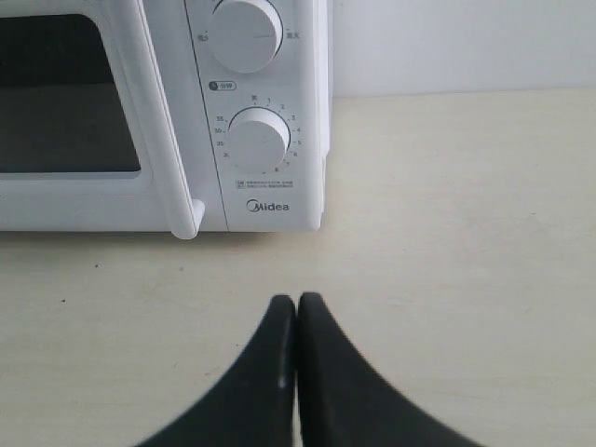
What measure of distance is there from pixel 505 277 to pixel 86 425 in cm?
30.6

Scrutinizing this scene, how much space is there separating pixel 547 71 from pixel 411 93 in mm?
170

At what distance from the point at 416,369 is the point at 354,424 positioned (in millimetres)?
253

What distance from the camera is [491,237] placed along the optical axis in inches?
15.34

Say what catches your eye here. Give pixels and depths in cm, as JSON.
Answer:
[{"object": "dial panel", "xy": [256, 140], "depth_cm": 32.4}, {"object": "microwave", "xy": [169, 200], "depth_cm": 34.6}]

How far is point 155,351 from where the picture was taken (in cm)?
32.3

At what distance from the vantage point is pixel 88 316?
35.4 centimetres

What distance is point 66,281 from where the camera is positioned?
1.264ft

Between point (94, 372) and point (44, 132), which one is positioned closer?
point (94, 372)

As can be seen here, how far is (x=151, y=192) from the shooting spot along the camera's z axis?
0.360m

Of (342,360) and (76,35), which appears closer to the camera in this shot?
(342,360)

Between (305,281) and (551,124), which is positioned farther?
(551,124)

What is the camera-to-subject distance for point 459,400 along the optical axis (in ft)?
0.908

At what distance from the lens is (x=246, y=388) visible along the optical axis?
0.244ft

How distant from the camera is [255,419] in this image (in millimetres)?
65

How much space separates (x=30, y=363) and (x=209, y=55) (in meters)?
0.246

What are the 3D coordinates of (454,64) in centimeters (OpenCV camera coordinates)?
(20.7, -18.3, 60.3)

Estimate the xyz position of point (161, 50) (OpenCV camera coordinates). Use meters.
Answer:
(-0.090, -0.102, 0.307)
